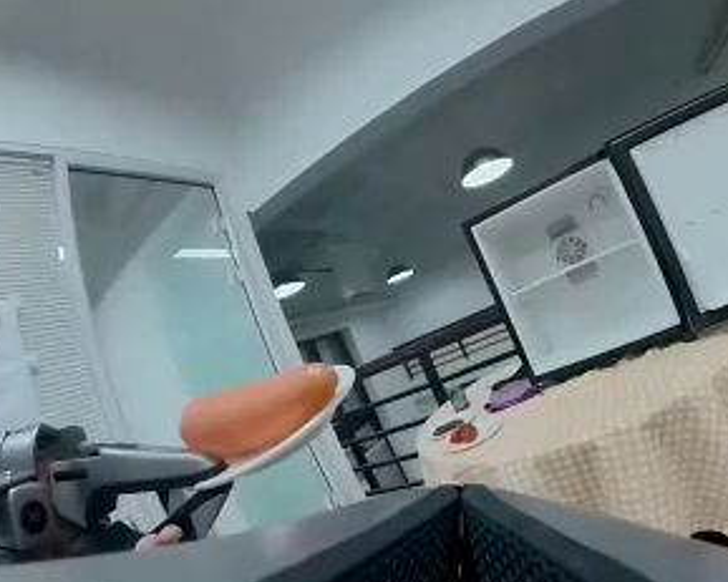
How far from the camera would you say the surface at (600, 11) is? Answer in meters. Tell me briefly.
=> The camera is separated from the surface at (600, 11) by 1.30 m.
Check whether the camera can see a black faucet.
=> No
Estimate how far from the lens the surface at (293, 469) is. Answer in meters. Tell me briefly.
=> Seen from the camera, the surface at (293, 469) lies at a depth of 1.95 m.
